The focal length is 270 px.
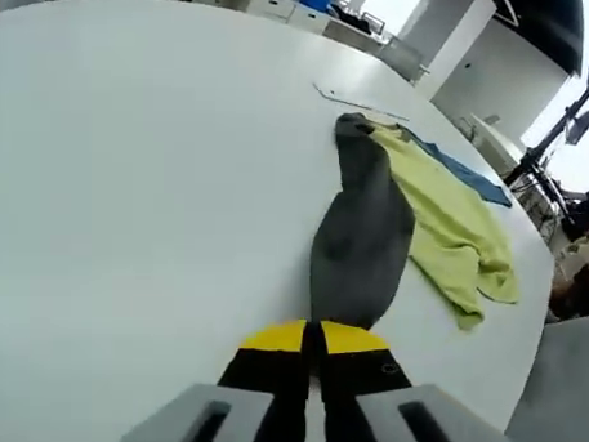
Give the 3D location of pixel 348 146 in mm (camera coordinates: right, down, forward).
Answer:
(72, -99, 348)

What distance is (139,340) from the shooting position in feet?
0.426

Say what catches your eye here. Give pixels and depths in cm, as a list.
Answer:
- white table [105, 163]: 18.7 cm
- grey sleeve [360, 237]: 17.7 cm

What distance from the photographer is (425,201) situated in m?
0.350

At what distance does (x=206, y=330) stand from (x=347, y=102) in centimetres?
46.9

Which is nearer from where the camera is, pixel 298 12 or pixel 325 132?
pixel 325 132

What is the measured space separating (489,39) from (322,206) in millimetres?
5633

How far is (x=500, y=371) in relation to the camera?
22.1 centimetres

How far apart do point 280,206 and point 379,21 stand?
4754 mm

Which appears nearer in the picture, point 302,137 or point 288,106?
point 302,137

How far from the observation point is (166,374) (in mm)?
125

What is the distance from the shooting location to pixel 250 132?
293 mm

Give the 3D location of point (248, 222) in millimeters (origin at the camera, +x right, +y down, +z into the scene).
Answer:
(-37, 1, 217)

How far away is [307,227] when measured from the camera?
241mm

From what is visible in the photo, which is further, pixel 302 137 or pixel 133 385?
pixel 302 137

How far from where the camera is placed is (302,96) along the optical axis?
415 mm

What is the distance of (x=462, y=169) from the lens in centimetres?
55.6

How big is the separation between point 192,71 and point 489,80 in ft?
17.441
